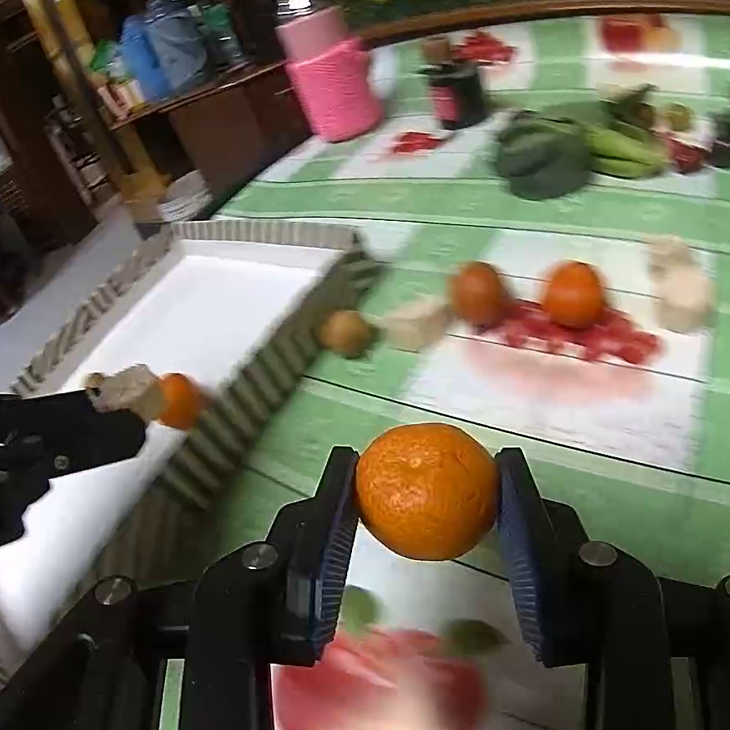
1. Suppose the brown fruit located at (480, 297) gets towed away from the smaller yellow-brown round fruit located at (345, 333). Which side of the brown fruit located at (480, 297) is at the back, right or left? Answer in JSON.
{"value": "left"}
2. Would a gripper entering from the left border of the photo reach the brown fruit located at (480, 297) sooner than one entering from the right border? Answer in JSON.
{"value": "no"}
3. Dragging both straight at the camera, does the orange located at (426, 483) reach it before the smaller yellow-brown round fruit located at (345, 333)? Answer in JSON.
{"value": "yes"}
